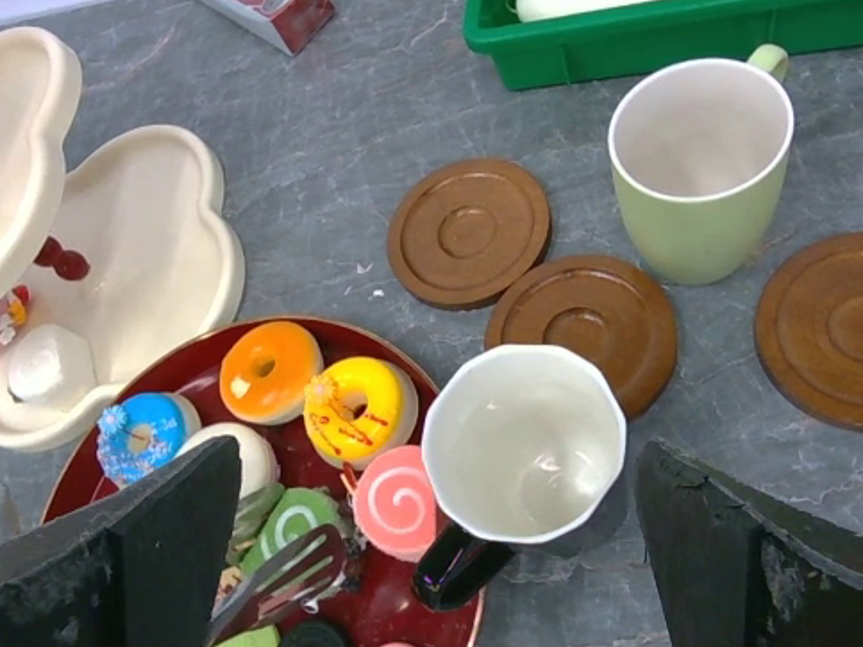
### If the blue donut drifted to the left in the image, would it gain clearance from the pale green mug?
yes

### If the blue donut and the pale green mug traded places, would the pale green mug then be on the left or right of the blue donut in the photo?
left

